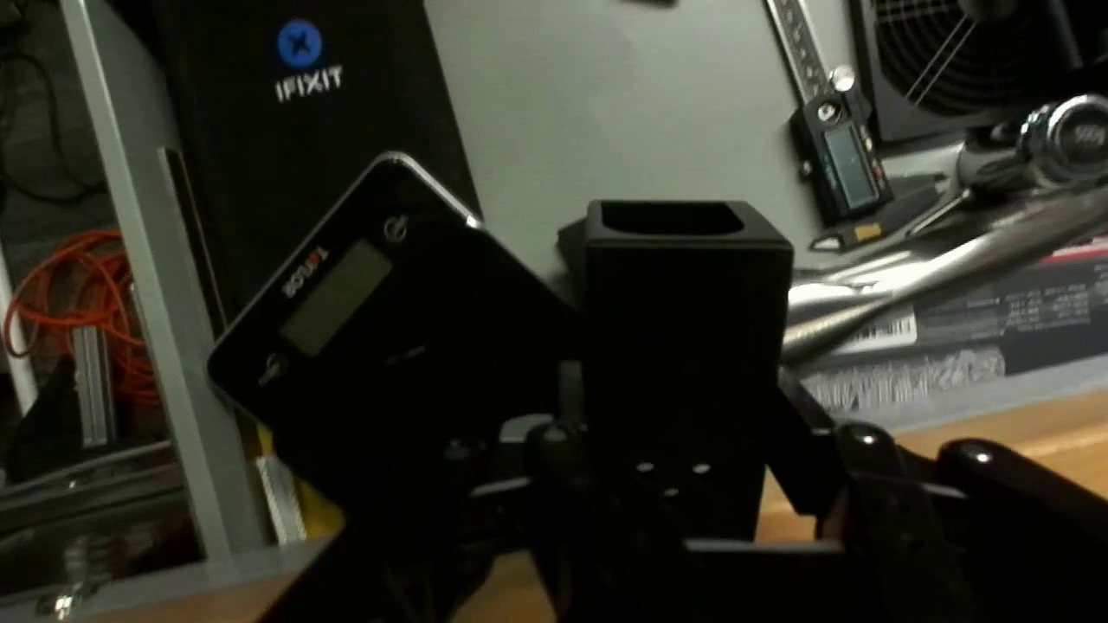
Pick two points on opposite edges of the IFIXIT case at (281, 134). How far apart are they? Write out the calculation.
Actual size ~ 13.5 cm
Edge pixels: (186, 160), (446, 90)
Size in pixels = sqrt((446 - 186)**2 + (160 - 90)**2) = 269 px
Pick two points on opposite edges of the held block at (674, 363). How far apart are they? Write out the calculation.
Actual size ~ 4.4 cm
Edge pixels: (585, 353), (777, 375)
Size in pixels = sqrt((777 - 585)**2 + (375 - 353)**2) = 193 px
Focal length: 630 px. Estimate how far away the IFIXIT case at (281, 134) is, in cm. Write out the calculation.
Depth = focal length * actual size / size in pixels = 630 * 13.5 / 269 = 31.6 cm
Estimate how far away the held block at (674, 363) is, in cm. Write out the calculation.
Depth = focal length * actual size / size in pixels = 630 * 4.4 / 193 = 14.4 cm
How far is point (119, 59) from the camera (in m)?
0.311
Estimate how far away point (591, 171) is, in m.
0.336
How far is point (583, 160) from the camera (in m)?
0.336
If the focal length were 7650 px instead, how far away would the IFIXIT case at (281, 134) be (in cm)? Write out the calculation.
Depth = focal length * actual size / size in pixels = 7650 * 13.5 / 269 = 383.9 cm
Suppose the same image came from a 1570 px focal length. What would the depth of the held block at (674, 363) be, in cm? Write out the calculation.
Depth = focal length * actual size / size in pixels = 1570 * 4.4 / 193 = 35.8 cm
